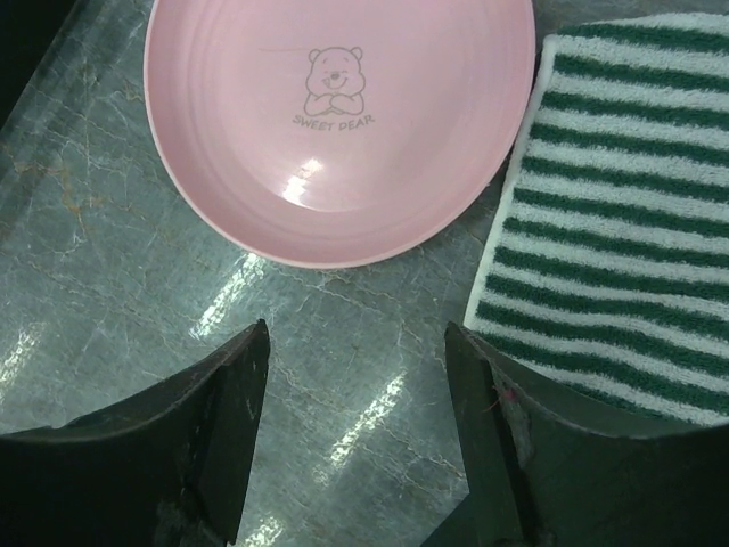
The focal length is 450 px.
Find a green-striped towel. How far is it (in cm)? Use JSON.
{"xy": [600, 290], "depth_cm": 21.6}
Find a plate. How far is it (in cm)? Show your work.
Position in the image: (330, 130)
Edges: (153, 133), (515, 133)
Span in pixels = 515 − 153 = 362 px
True span ≈ 18.7 cm
Depth = focal length × true span / span in pixels = 450 × 18.7 / 362 = 23.2 cm
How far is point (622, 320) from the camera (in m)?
0.204
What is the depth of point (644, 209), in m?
0.209
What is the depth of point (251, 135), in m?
0.251
